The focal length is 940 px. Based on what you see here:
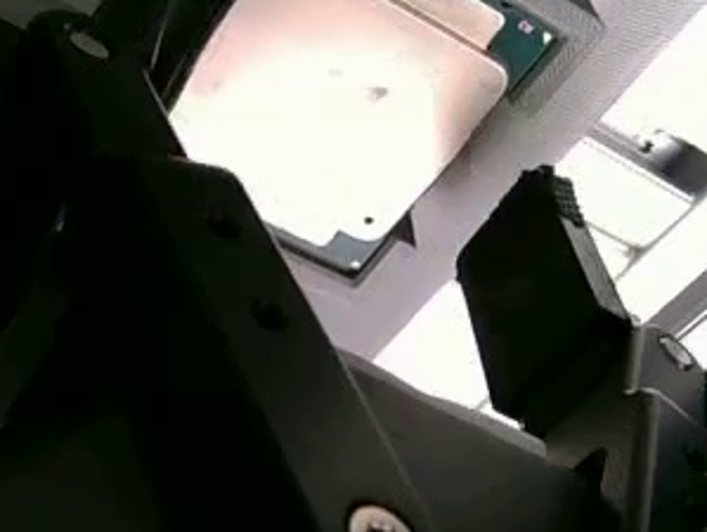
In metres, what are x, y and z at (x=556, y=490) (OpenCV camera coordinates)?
(0.020, 0.023, 0.096)

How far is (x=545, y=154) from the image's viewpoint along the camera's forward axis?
0.17m

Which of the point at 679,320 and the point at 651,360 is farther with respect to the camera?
the point at 679,320

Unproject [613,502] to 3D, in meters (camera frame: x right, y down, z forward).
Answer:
(0.026, 0.024, 0.096)

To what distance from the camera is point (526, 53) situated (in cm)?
14.0

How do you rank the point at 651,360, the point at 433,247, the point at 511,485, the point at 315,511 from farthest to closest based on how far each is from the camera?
1. the point at 433,247
2. the point at 651,360
3. the point at 511,485
4. the point at 315,511

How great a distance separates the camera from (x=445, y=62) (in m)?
0.14

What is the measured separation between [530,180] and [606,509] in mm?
69

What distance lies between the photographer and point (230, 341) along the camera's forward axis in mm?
78

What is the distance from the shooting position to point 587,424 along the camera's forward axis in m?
0.12

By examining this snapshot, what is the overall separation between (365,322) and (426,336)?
0.02 metres

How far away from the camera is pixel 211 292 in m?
0.08

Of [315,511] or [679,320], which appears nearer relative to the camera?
[315,511]

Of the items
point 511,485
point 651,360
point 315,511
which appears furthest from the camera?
point 651,360

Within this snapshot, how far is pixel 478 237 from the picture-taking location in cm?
15.4

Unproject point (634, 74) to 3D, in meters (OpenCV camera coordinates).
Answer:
(0.046, -0.031, 0.158)

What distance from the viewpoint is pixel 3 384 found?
100 mm

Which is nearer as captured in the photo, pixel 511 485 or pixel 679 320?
pixel 511 485

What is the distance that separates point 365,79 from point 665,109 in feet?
0.20

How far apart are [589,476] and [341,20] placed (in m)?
0.07

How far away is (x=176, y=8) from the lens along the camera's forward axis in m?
0.14

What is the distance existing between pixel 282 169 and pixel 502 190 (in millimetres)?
44
